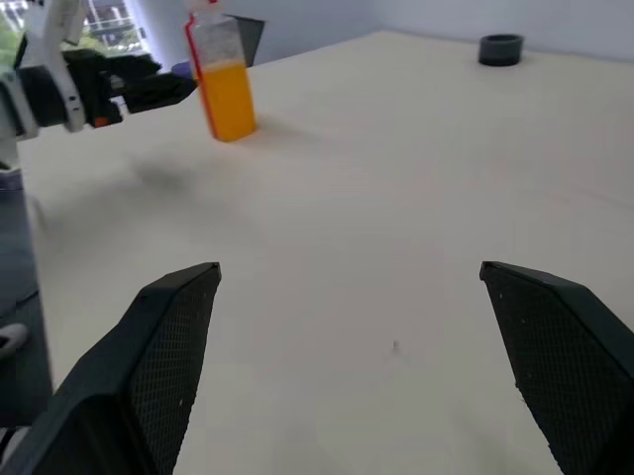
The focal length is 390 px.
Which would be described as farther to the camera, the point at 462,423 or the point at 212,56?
the point at 212,56

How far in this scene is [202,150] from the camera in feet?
1.46

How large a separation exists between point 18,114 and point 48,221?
9.4 centimetres

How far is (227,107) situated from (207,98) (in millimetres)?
24

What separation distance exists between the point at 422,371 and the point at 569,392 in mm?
131

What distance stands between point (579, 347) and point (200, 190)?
34.5cm

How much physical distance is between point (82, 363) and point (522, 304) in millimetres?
84

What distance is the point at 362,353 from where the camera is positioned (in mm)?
207

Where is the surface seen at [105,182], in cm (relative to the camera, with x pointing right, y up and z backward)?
(-21.3, 5.6, -40.3)

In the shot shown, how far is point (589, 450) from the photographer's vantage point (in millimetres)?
64

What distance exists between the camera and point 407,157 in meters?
0.38

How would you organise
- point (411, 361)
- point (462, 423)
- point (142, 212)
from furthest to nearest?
point (142, 212) > point (411, 361) > point (462, 423)

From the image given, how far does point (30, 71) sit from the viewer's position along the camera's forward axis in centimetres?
31.0

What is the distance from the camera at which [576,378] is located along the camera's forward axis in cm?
6.7

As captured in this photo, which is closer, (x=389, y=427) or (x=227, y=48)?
(x=389, y=427)

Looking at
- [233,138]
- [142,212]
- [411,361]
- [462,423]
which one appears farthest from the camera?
[233,138]

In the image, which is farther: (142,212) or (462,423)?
(142,212)

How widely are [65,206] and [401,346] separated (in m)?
0.34

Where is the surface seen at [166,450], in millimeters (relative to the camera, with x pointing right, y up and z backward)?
(-25, -37, -67)

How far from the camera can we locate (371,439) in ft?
0.55

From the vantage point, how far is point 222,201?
1.149 feet

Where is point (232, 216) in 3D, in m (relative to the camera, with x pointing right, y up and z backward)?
(-0.066, 0.017, -0.329)

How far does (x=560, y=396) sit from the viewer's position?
71 mm
